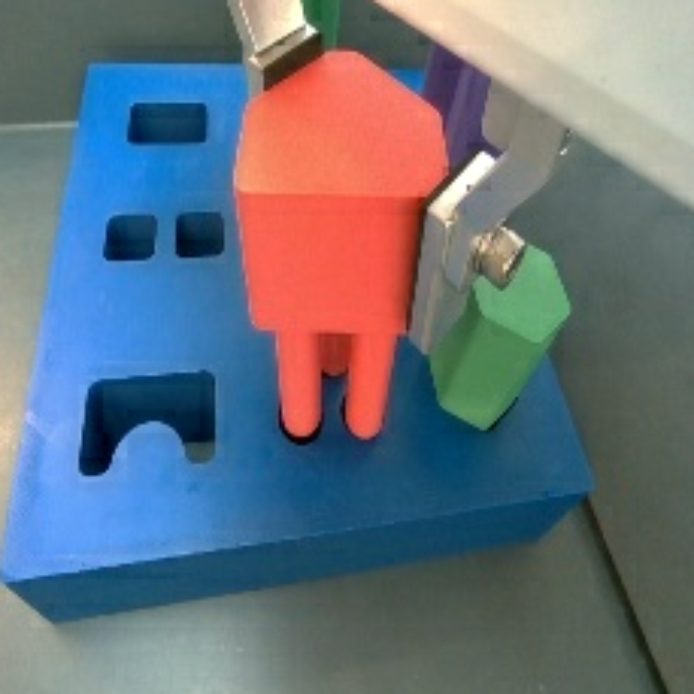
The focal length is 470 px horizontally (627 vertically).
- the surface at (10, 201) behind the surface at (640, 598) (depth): 6 centimetres.
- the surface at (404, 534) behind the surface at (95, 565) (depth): 3 centimetres.
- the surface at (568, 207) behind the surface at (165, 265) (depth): 7 centimetres.
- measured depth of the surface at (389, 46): 36 centimetres.
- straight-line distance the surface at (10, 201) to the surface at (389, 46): 28 centimetres.
